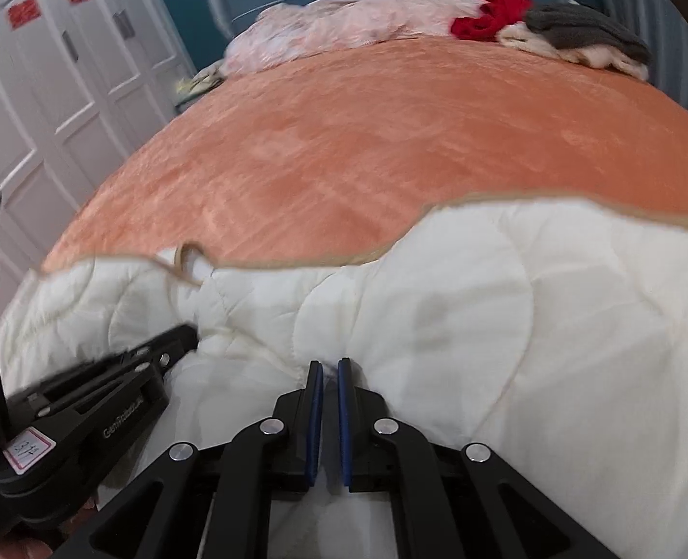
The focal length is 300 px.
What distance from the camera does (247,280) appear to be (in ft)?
0.52

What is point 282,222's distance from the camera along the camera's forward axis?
0.22 meters

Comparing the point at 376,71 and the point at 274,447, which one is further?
the point at 376,71

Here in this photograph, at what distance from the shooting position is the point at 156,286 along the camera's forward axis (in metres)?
0.17

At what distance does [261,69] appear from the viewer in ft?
3.12

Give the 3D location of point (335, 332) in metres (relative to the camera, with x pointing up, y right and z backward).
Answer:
(-0.023, -0.004, -0.130)

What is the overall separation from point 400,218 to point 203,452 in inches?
6.64

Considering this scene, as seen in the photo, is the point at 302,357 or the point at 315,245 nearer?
the point at 302,357

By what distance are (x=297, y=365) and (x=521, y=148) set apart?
25.2 centimetres

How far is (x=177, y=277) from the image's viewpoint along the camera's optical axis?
18.2cm

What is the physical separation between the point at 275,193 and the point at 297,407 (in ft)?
0.67

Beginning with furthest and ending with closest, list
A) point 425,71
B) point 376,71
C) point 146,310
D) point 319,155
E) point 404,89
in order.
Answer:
point 376,71 > point 425,71 > point 404,89 > point 319,155 > point 146,310

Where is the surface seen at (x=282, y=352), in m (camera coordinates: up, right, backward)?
(-0.034, -0.029, -0.134)

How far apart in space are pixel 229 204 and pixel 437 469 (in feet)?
0.87

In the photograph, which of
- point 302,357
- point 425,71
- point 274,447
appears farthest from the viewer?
point 425,71

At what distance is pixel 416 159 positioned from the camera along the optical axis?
22.9 cm

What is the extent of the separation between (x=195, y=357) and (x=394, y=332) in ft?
0.35

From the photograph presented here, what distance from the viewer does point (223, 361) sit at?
138 millimetres

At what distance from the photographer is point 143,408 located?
0.10 meters

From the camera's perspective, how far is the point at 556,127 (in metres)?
0.23

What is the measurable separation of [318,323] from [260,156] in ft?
0.84

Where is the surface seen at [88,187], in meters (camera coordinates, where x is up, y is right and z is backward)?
(0.441, -1.159, -0.932)

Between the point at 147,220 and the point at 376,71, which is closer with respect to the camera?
the point at 147,220
